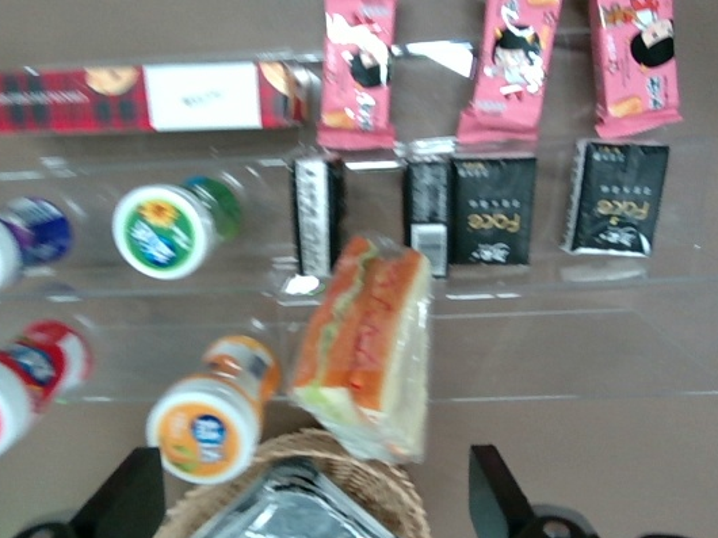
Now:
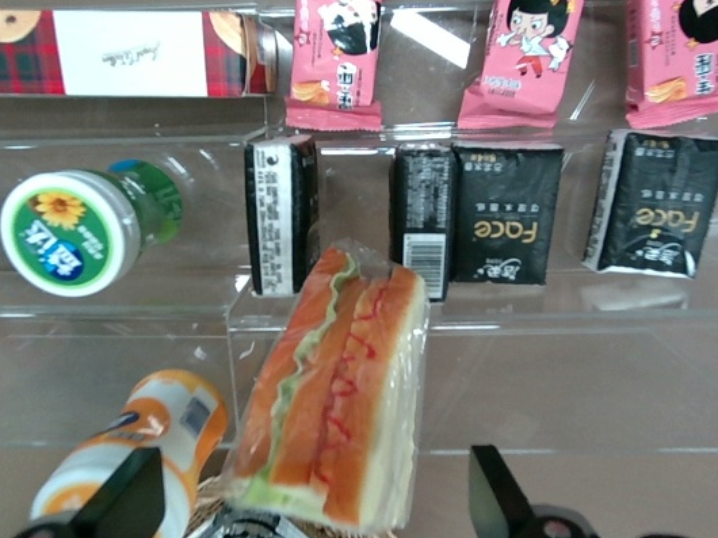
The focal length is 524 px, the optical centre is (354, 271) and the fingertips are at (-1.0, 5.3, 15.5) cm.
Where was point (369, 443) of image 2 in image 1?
[389, 365]
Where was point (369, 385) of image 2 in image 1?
[387, 328]
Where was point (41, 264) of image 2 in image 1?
[144, 255]
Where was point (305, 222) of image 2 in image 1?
[337, 220]
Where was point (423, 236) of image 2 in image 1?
[427, 227]
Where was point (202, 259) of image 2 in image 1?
[255, 253]
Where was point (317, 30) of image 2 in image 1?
[342, 70]
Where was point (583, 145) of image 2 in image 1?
[557, 153]
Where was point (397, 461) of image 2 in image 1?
[410, 388]
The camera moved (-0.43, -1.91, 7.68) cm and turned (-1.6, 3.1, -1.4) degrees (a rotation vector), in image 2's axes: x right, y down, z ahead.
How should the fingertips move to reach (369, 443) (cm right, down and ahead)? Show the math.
Same point in image 1: (389, 365)
Lens distortion: small
Without the rotation = (389, 365) rotated by (1.6, -3.1, 1.4) degrees = (358, 350)
Shift in y = 350 - 443 = -93 px
Pixels from centre = 350 - 271 = 79 px
Depth = (focal length * move down - pixels from centre * move ahead) / shift = (524 * (-1.91) - 79 * 7.68) / (-93) = (-1000.84 - 606.72) / (-93) = -1607.56 / (-93) = 17.3 cm
Right of the camera = (x - centre x) * depth / focal length = (369 - 354) * 17.3 / 524 = 0.5 cm
Down from the camera = (y - centre y) * depth / focal length = (443 - 271) * 17.3 / 524 = 5.7 cm
From the fingertips = (right, down, depth) - fingertips = (0.5, 5.7, 17.3) - (-1.0, 5.3, 15.5) = (1.5, 0.4, 1.8) cm
Would the fingertips close on that exact spot? no
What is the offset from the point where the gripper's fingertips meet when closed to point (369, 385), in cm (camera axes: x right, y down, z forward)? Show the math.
Same point in image 1: (387, 328)
Lens distortion: small
Without the rotation = (387, 328) rotated by (1.6, -3.1, 1.4) degrees = (357, 314)
Shift in y = 314 - 385 = -71 px
Pixels from centre = 314 - 271 = 43 px
Depth = (focal length * move down - pixels from centre * move ahead) / shift = (524 * (-1.91) - 43 * 7.68) / (-71) = (-1000.84 - 330.24) / (-71) = -1331.08 / (-71) = 18.7 cm
Right of the camera = (x - centre x) * depth / focal length = (369 - 354) * 18.7 / 524 = 0.5 cm
Down from the camera = (y - centre y) * depth / focal length = (385 - 271) * 18.7 / 524 = 4.1 cm
From the fingertips = (right, down, depth) - fingertips = (0.5, 4.1, 18.7) - (-1.0, 5.3, 15.5) = (1.5, -1.2, 3.2) cm
Would the fingertips close on that exact spot? no
